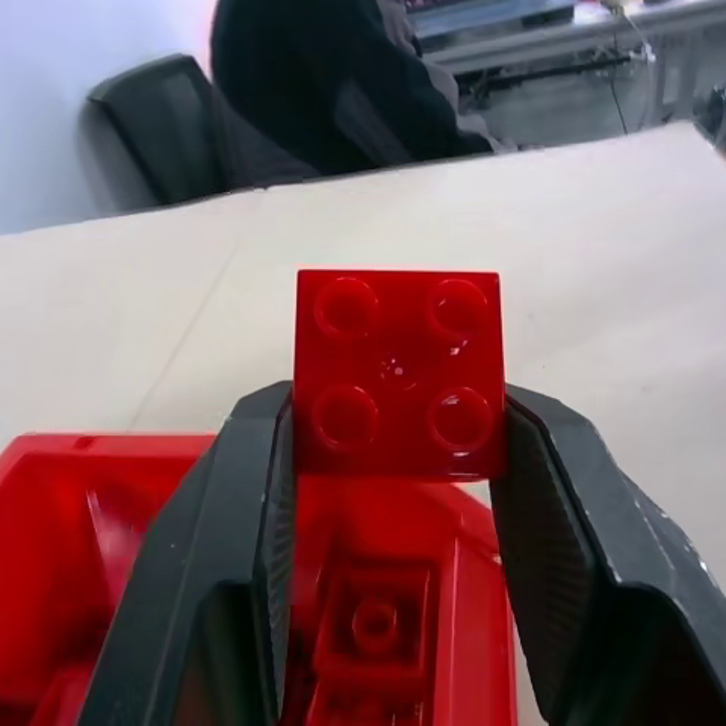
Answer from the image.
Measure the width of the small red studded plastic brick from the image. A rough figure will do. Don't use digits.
three centimetres
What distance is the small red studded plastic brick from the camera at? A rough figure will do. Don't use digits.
nine centimetres
